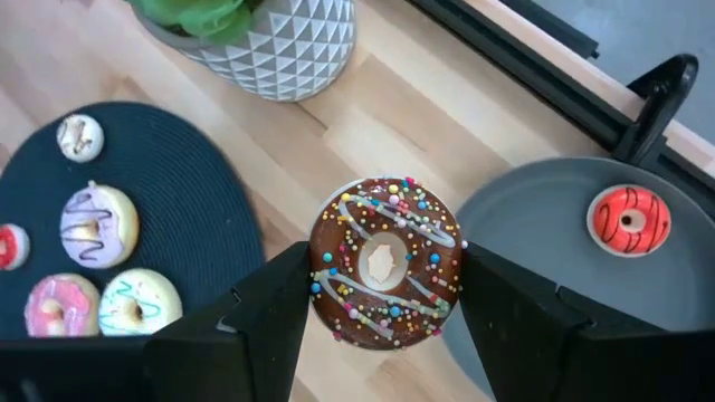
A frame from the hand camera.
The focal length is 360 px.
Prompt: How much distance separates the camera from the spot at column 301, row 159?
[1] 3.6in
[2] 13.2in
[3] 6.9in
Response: 2

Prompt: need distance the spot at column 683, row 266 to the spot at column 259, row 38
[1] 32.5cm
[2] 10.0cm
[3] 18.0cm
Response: 1

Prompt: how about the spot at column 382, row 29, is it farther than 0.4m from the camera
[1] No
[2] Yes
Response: 1

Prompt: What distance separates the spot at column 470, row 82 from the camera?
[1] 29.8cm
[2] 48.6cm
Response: 1

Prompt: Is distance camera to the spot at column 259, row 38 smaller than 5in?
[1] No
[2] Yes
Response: 1

